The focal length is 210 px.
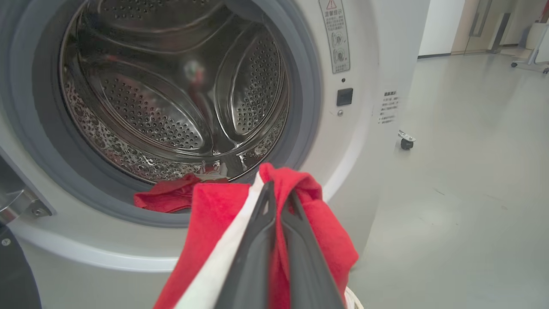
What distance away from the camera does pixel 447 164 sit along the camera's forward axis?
0.84 m

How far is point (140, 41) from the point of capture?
1.386 feet

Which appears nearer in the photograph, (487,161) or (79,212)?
(79,212)

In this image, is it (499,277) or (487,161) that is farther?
(487,161)

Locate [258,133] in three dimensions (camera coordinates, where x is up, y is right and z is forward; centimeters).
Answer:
(8.9, -4.8, 61.5)

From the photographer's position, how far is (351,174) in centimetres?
32.9

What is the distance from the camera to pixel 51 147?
0.20 meters

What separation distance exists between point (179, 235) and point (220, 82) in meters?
0.38

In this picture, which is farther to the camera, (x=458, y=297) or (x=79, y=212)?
(x=458, y=297)

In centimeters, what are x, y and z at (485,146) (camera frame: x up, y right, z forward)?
(7.8, 94.5, 90.8)

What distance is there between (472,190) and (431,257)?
1.160 feet

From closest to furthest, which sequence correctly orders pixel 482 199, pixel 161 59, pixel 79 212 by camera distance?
pixel 79 212 → pixel 161 59 → pixel 482 199

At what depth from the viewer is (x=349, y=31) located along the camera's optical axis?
0.22 meters

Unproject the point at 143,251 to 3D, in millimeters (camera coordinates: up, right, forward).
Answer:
(-125, -189, 294)

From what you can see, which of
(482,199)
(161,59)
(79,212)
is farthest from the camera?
(482,199)

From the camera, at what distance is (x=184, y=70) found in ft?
1.57

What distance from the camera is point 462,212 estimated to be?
65.2 centimetres

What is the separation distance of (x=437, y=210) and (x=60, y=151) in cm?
90.3

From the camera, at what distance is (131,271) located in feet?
0.97

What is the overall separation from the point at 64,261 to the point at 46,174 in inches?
4.98

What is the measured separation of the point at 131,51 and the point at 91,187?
0.34m

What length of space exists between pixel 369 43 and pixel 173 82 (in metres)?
0.44

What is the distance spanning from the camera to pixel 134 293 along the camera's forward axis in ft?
1.05
